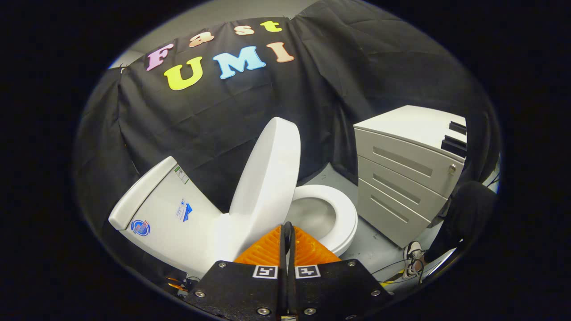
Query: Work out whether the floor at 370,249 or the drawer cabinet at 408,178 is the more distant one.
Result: floor
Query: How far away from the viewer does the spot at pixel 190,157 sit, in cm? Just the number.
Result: 90.1
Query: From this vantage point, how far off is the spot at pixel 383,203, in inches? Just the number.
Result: 17.6
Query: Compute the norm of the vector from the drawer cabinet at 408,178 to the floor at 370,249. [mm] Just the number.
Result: 464
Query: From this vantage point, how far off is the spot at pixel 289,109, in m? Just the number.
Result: 1.048
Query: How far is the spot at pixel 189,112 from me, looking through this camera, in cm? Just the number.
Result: 77.2
